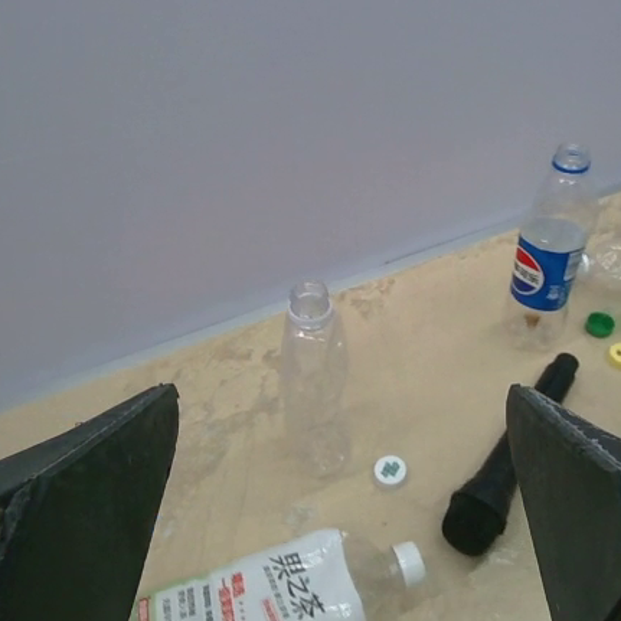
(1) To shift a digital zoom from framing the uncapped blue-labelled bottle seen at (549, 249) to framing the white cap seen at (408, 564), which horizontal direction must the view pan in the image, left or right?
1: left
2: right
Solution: 1
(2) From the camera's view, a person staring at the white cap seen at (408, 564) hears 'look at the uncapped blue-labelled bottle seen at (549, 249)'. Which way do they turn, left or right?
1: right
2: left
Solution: 1
